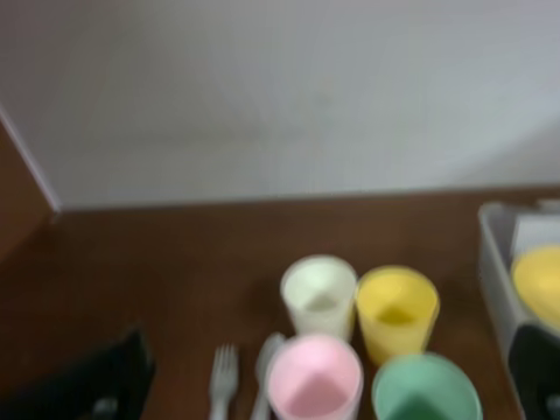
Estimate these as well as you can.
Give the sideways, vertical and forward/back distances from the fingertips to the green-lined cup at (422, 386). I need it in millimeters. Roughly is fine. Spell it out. Right seventy-six millimetres / down two hundred six millimetres / forward one hundred fifty-four millimetres
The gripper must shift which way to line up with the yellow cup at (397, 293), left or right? Right
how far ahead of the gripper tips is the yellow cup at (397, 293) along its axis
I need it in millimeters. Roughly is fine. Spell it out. Two hundred fifty-one millimetres
